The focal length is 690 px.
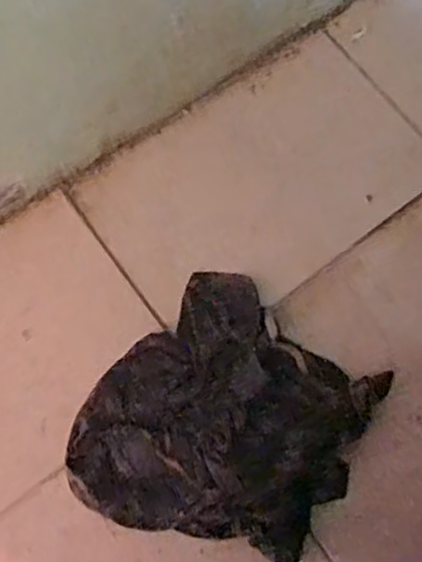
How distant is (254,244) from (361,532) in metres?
0.332

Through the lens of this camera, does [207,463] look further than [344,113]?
No

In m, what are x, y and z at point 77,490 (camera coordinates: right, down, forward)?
(-0.145, 0.225, 0.762)

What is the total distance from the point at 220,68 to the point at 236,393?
393mm

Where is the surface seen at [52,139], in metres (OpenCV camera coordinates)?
(-0.174, -0.155, 0.740)

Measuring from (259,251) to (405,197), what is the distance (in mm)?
197

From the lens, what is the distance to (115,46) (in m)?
0.663

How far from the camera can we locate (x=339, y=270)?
81.8 cm

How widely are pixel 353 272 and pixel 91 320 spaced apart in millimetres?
316

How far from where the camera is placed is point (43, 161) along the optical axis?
30.09 inches

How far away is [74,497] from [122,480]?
5.6 cm

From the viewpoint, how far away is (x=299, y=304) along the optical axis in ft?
2.631

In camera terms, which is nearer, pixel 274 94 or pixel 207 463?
pixel 207 463

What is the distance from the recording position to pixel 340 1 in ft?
2.890

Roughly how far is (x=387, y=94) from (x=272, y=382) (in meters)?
0.400

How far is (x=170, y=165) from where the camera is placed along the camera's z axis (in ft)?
2.759

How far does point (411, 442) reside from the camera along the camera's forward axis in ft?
2.560

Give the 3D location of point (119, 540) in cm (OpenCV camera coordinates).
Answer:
(-9.9, 27.7, 76.2)

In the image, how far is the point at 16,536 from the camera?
0.762 metres

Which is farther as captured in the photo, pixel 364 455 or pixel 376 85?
pixel 376 85

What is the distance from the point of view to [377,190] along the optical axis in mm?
842
